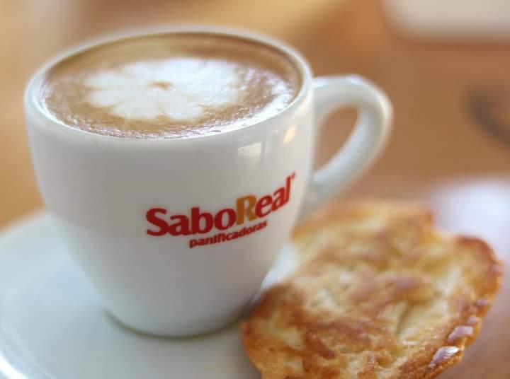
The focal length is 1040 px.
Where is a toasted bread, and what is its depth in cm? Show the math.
Pixel: (373, 298)
Endpoints: (244, 334), (499, 262)
Size in pixels = √((499 - 244)² + (334 - 262)²) = 265 px
True size ≈ 7.7 cm
Depth = focal length · true size / size in pixels = 1040 · 7.7 / 265 = 30.2 cm
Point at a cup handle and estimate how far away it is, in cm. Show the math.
Pixel: (358, 139)
Endpoints: (305, 214), (363, 78)
Size in pixels = √((363 - 305)² + (214 - 78)²) = 148 px
True size ≈ 4.7 cm
Depth = focal length · true size / size in pixels = 1040 · 4.7 / 148 = 33.0 cm
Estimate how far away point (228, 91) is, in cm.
30.1
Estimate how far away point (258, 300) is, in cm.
31.5
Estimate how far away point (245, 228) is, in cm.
28.6
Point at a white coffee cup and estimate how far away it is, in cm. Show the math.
Pixel: (189, 188)
Endpoints: (67, 245), (387, 131)
Size in pixels = √((387 - 67)² + (245 - 131)²) = 340 px
True size ≈ 9.3 cm
Depth = focal length · true size / size in pixels = 1040 · 9.3 / 340 = 28.4 cm
